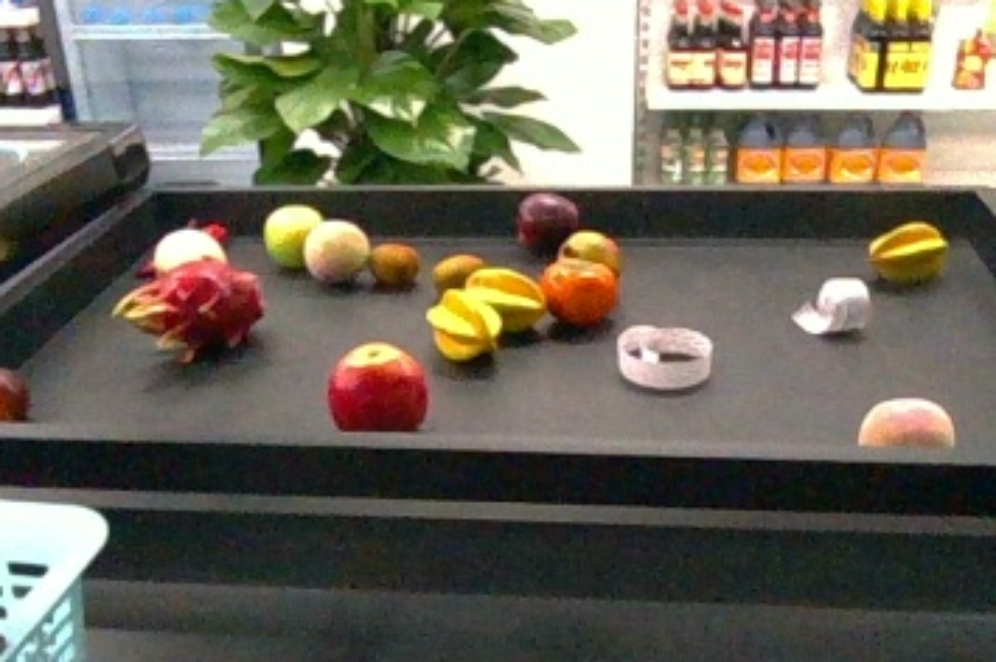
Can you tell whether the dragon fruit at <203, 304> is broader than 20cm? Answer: no
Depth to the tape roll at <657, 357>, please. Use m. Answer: I'd estimate 1.162m.
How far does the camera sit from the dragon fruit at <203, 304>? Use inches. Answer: I'd say 47.6in.
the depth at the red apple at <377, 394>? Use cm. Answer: It's 103.3cm away.
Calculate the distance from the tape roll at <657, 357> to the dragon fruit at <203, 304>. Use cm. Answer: I'd say 49.2cm.
